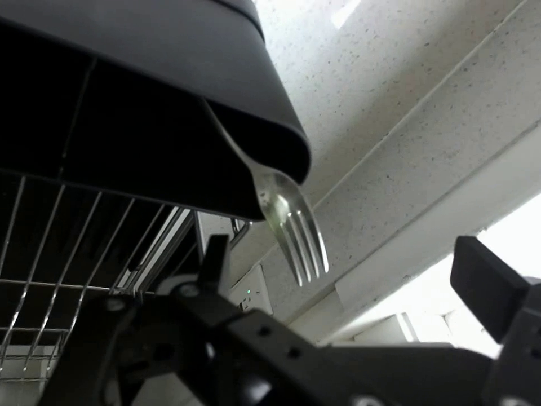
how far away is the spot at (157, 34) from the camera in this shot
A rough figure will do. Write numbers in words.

one hundred fifty-nine millimetres

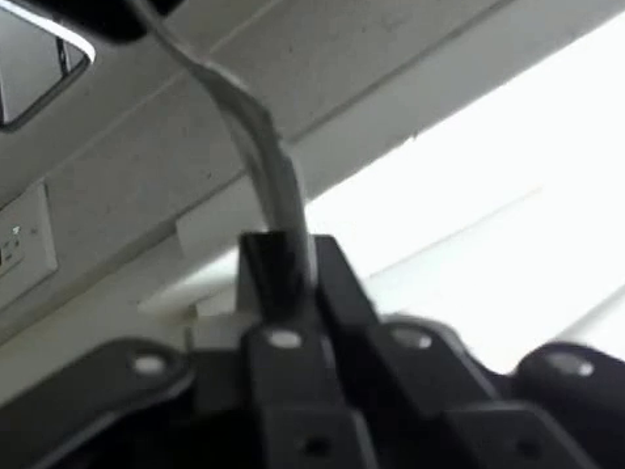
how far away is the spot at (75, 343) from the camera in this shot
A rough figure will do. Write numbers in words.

six hundred ninety-eight millimetres

